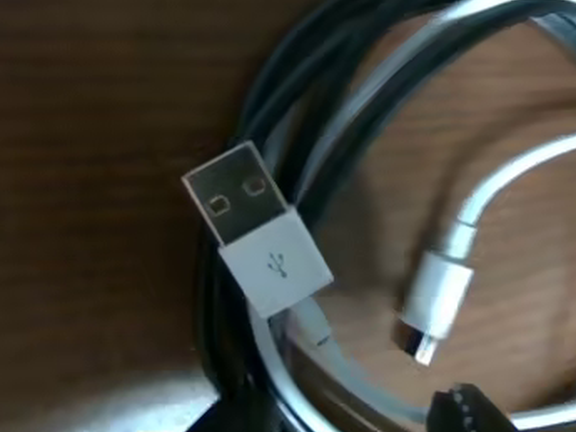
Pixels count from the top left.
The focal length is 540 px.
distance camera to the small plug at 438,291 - 12 cm
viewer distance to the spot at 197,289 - 10 cm
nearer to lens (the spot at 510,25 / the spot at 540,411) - the spot at 510,25
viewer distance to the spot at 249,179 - 9 cm
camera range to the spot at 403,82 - 10 cm
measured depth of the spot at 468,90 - 11 cm
